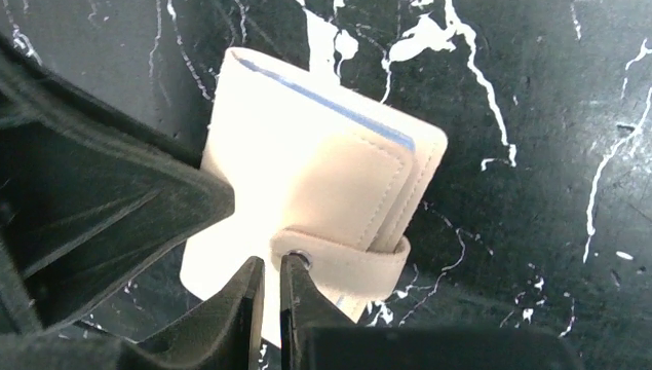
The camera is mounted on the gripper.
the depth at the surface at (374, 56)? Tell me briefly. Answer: About 14.4 centimeters from the camera.
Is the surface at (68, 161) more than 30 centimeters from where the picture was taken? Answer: No.
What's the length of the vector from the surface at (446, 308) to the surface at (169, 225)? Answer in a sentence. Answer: The distance is about 10.7 centimeters.
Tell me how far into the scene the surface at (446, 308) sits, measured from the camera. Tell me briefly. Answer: Around 17.0 centimeters.
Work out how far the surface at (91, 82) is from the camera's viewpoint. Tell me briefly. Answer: 19.0 centimeters from the camera.
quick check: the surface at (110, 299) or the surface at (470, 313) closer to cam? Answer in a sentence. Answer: The surface at (470, 313) is closer to the camera.
